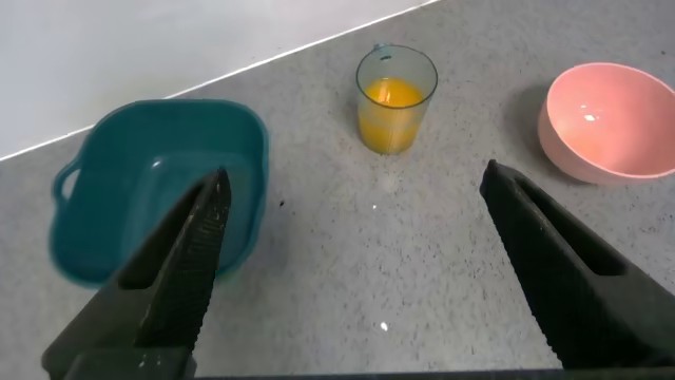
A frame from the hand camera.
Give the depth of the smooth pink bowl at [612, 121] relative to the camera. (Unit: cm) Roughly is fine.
41
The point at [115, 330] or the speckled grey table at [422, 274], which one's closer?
point at [115, 330]
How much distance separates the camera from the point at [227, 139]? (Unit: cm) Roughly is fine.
42
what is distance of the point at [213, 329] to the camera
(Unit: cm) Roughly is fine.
37
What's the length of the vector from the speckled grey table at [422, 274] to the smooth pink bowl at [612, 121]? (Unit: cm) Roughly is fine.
30
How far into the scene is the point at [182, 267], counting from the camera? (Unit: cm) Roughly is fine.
8
